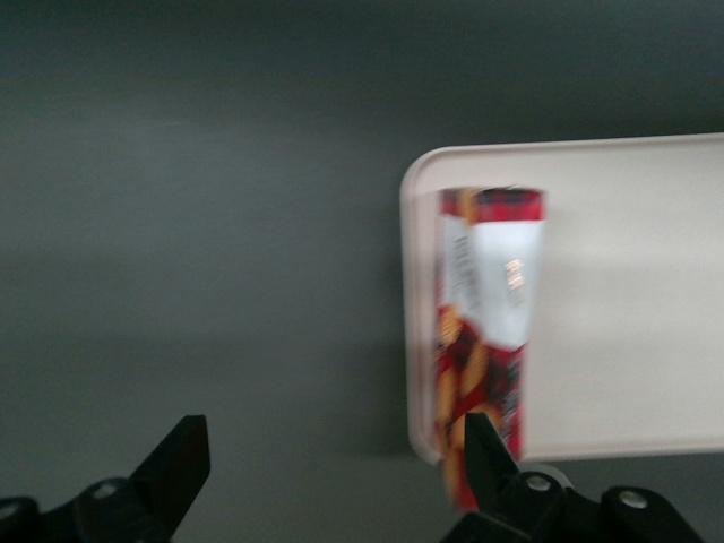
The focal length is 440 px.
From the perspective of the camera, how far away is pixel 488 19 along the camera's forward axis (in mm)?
328

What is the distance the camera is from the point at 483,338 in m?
0.267

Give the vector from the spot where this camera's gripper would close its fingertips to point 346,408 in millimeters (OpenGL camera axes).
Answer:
(-4, -63, -221)

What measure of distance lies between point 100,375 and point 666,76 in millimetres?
522

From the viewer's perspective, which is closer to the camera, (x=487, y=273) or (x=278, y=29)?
(x=487, y=273)

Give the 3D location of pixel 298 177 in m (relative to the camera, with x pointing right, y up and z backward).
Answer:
(-0.053, 0.080, -0.349)

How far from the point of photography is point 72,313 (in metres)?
0.369

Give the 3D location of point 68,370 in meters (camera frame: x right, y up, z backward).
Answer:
(-0.258, -0.081, -0.378)

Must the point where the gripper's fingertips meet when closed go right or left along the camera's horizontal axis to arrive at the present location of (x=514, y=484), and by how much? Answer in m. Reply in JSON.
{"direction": "right", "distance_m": 0.047}

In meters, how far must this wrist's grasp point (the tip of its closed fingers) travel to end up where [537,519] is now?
0.088

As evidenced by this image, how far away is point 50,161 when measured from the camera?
34.6 cm

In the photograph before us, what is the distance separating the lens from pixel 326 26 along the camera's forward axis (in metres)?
0.329

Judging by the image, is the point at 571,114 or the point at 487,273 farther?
the point at 571,114

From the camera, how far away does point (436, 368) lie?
1.180 ft

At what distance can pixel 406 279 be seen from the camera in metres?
0.363

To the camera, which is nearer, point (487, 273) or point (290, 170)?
point (487, 273)

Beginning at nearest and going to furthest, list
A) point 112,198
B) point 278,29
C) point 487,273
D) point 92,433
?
point 487,273 → point 278,29 → point 112,198 → point 92,433

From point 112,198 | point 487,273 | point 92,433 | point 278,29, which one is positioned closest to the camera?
point 487,273

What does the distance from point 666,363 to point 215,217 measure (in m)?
0.401

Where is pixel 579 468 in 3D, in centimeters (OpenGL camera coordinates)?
(19.4, -17.3, -39.5)

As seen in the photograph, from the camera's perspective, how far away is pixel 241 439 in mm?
390

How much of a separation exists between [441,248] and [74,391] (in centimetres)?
34.0

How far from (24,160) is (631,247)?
49.3 cm

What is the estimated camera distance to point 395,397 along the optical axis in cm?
38.2

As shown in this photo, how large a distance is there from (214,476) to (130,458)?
0.252 ft

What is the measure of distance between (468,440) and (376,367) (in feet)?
0.790

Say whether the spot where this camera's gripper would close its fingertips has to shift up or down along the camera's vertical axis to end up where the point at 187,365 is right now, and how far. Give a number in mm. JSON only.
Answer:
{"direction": "down", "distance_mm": 24}
